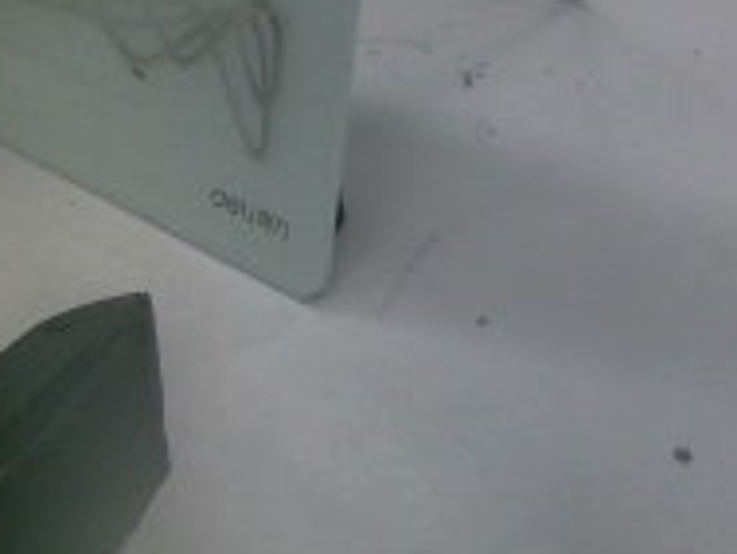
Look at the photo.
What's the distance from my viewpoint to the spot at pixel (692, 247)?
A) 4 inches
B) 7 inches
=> B
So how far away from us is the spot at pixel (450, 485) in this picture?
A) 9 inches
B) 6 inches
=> B
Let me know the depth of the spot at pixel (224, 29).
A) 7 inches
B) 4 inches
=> A
